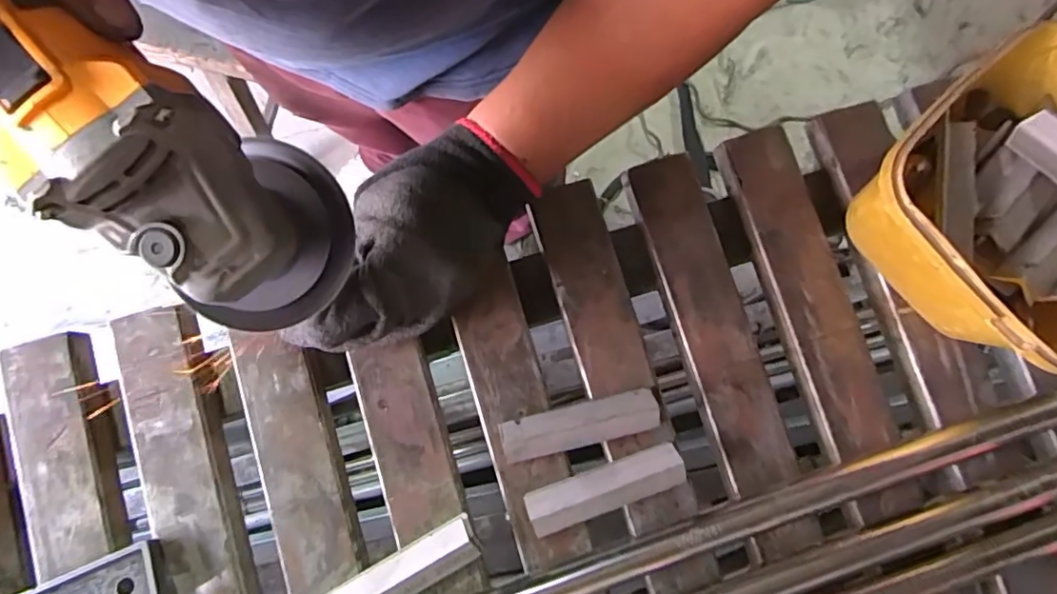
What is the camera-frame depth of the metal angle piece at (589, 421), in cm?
38.3
